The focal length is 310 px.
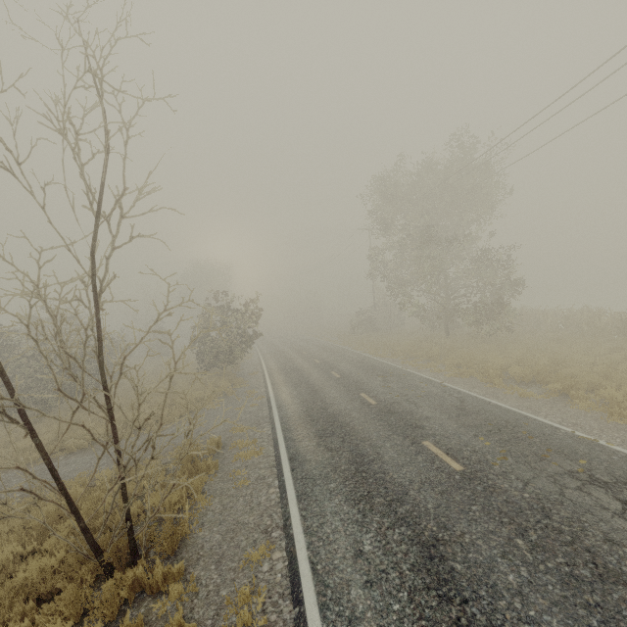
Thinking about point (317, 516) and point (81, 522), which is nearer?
point (81, 522)

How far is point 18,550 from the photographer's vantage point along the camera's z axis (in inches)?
239

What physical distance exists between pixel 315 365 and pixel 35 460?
45.4 ft

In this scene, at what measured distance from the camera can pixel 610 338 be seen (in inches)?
699

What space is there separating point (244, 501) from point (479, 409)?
752 cm

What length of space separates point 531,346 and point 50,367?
72.0 feet

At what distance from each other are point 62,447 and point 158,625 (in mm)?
11503

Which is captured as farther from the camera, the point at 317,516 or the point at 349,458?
the point at 349,458

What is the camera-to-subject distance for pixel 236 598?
179 inches

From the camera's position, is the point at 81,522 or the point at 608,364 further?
the point at 608,364

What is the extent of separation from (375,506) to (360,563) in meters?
1.33

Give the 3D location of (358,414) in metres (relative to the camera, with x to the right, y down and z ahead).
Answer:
(1.53, 3.49, 10.78)

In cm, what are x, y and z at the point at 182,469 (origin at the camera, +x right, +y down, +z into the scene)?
(-355, 424, 852)

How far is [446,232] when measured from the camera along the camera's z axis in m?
23.7

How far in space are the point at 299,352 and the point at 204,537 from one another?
2153 centimetres

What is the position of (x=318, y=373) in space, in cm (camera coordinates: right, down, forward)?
(31, 346, 1800)

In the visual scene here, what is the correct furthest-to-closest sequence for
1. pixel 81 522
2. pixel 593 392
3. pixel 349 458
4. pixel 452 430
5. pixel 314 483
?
pixel 593 392, pixel 452 430, pixel 349 458, pixel 314 483, pixel 81 522

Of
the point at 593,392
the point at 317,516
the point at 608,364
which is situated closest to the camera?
the point at 317,516

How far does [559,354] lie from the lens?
1505 centimetres

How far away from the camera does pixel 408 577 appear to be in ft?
14.5

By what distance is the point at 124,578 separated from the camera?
4789 millimetres

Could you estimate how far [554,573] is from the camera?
4.14 metres
